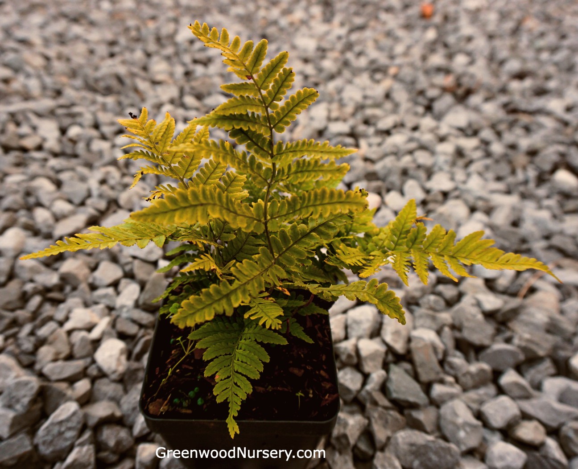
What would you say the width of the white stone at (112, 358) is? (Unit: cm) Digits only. 2.2
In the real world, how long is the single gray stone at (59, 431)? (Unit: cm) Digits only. 4.0
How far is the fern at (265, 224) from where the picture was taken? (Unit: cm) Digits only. 21.6
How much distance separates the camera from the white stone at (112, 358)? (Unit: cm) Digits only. 36.4
